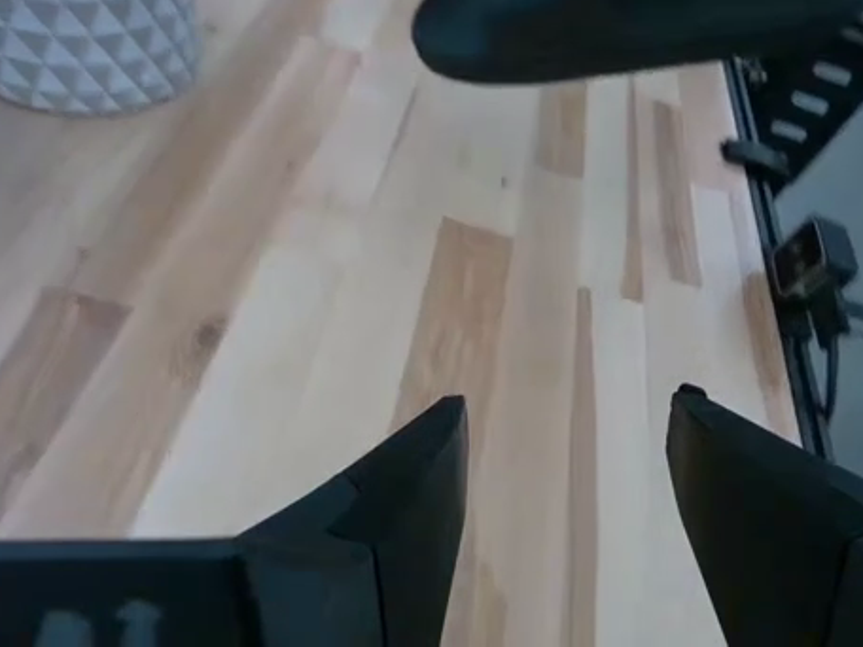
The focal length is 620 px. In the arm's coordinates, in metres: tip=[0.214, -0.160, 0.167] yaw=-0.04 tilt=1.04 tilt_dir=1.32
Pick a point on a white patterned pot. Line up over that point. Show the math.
White patterned pot: at (70, 38)
Spot straight below the gripper: (385, 617)
Gap right in the image ~ -0.202 m
Gap up in the image ~ 0.252 m
Image right, in the arm's axes = (cos(yaw), sin(yaw)) = (cos(-0.04), sin(-0.04)) = (0.999, -0.040)
Image up, in the arm's axes = (-sin(yaw), cos(yaw)) = (0.040, 0.999)
Move = gap right * image right + gap up * image up = -0.202 * (0.999, -0.040) + 0.252 * (0.040, 0.999) = (-0.192, 0.260) m
Goal = tip + move = (0.214, -0.160) + (-0.192, 0.260) = (0.022, 0.100) m
Distance to move = sqrt((-0.192)**2 + 0.260**2) = 0.323 m
Lined up before moving (within 0.02 m)? 0.323 >= 0.02, so no
